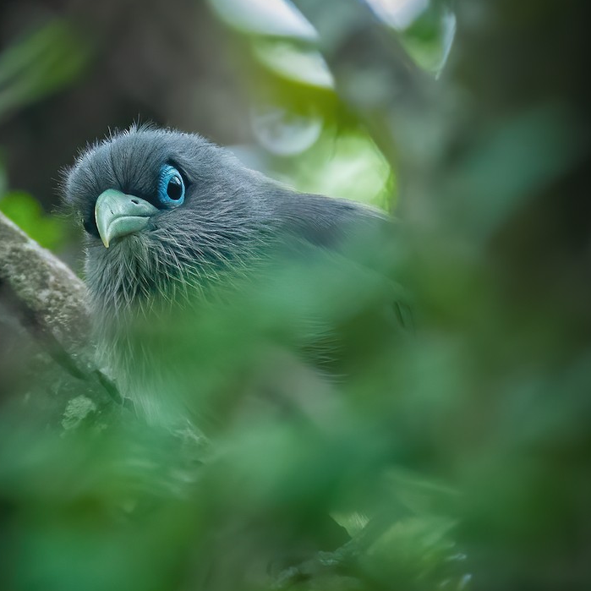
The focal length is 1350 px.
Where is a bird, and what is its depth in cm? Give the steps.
Position in the image: (184, 238)
Edges: (87, 270), (382, 213)
Apparent span = sqrt((382 - 87)^2 + (270 - 213)^2) = 300 px
True span: about 8.7 cm
Depth = focal length * true span / apparent span = 1350 * 8.7 / 300 = 39.1 cm
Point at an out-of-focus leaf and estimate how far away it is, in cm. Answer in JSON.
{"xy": [1, 77], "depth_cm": 37.8}
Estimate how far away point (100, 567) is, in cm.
18.9
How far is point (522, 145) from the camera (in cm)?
19.9
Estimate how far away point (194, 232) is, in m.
0.391
